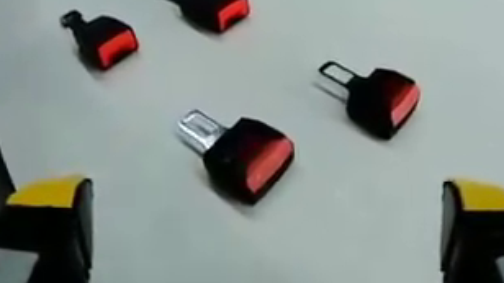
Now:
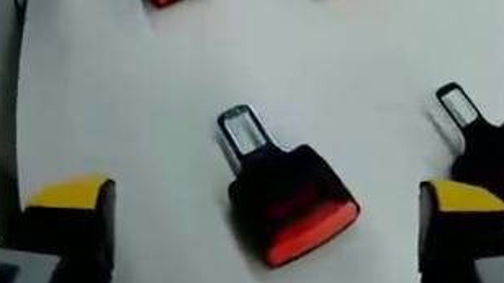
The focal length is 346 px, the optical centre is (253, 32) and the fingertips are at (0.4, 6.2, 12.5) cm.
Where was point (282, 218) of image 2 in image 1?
[245, 157]
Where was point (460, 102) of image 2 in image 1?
[338, 71]
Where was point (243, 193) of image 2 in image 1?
[212, 160]
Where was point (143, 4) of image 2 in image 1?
[89, 71]
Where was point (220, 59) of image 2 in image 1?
[162, 92]
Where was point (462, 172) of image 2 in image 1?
[355, 113]
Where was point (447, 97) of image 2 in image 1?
[328, 70]
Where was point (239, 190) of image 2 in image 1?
[210, 158]
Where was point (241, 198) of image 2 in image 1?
[212, 165]
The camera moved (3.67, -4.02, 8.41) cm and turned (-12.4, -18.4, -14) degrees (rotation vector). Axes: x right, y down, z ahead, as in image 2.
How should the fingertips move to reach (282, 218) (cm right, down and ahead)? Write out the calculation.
Same point in image 1: (245, 157)
Lens distortion: too large to triangulate
Depth: about 12.9 cm
Right of the camera: about 1.2 cm
Down from the camera: about 7.7 cm
Offset = (right, down, depth) - fingertips = (1.2, 7.7, 12.9) - (0.4, 6.2, 12.5) = (0.8, 1.5, 0.4) cm
Between the fingers? maybe
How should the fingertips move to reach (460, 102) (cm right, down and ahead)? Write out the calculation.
Same point in image 1: (338, 71)
Lens distortion: too large to triangulate
Depth: about 17.5 cm
Right of the camera: about 12.2 cm
Down from the camera: about 4.1 cm
Offset = (right, down, depth) - fingertips = (12.2, 4.1, 17.5) - (0.4, 6.2, 12.5) = (11.8, -2.1, 5.0) cm
Between the fingers? no
